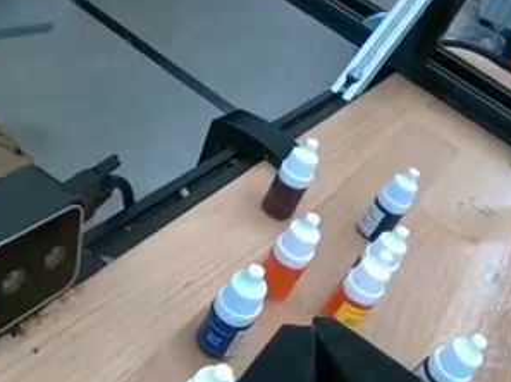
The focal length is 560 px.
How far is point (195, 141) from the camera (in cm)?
170.8
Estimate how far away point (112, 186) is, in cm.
24.6
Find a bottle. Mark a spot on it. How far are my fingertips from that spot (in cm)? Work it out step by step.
Where the fingertips would meet: pixel (312, 335), depth ~ 10.9 cm
Bottle: pixel (295, 176), depth ~ 29.3 cm
Ahead = object depth - fingertip depth = 29.3 - 10.9 = 18.4 cm
Right of the fingertips ~ 0.9 cm
Down from the fingertips ~ -5.2 cm
Straight-line distance = sqrt(ahead**2 + right**2 + down**2) = sqrt(18.4**2 + 0.9**2 + (-5.2)**2) = 19.1 cm
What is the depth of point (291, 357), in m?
0.086
